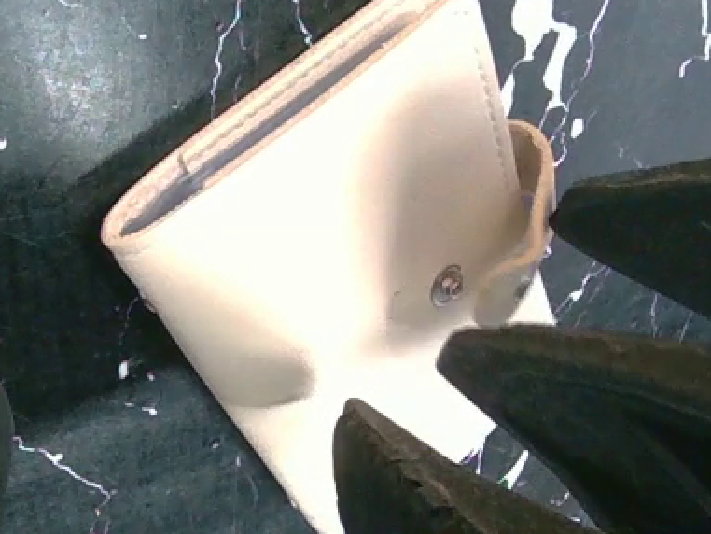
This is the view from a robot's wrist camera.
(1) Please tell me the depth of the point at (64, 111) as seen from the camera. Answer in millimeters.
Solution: about 124 mm
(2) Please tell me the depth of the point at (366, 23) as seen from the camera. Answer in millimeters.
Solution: about 151 mm
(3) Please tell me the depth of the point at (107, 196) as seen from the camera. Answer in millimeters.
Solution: about 135 mm
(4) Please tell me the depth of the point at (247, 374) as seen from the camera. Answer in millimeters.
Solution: about 151 mm
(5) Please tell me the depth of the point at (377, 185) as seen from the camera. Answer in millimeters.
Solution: about 150 mm
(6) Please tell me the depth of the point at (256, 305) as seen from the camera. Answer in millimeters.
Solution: about 143 mm
